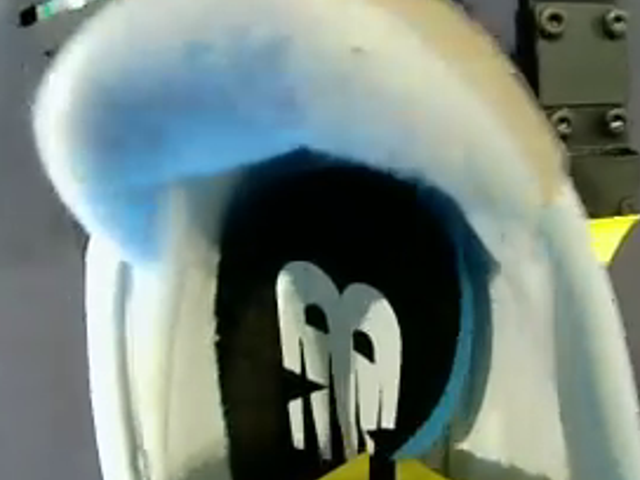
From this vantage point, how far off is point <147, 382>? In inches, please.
Its depth is about 2.9 in.
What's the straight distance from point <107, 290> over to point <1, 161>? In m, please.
About 0.171 m, straight-line.
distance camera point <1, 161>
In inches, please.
Estimated at 7.4 in.
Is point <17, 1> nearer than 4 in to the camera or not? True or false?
false
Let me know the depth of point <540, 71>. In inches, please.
Depth: 3.3 in.
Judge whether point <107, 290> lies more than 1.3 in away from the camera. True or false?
true
